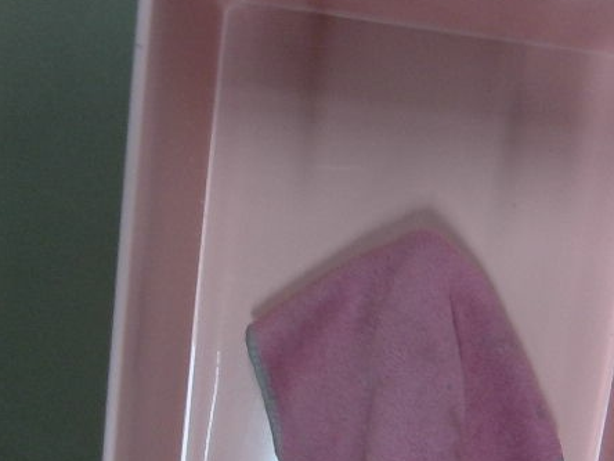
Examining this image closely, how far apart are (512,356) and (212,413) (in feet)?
0.513

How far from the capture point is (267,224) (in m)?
0.322

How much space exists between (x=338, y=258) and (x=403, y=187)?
0.048m

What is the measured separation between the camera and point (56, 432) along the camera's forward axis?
0.336 m

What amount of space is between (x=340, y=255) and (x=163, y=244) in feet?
0.317

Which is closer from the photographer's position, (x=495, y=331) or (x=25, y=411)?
(x=495, y=331)

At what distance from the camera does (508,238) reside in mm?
321

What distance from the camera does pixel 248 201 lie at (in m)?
0.321

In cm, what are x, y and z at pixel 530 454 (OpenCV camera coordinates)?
(11.4, 11.4, 31.5)

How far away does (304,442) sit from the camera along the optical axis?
1.037 ft

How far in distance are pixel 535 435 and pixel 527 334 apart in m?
0.051

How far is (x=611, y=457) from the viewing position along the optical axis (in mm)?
319

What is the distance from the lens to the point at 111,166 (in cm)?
32.4

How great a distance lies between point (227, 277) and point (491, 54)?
0.563 feet

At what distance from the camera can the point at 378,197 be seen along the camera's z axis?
32.0cm

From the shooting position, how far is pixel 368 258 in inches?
12.43

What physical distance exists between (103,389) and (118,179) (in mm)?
108

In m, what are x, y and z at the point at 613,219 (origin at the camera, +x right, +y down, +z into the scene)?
(0.157, -0.006, 0.319)

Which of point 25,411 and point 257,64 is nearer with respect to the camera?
point 257,64

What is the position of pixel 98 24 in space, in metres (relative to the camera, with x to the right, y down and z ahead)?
(-0.100, -0.099, 0.319)
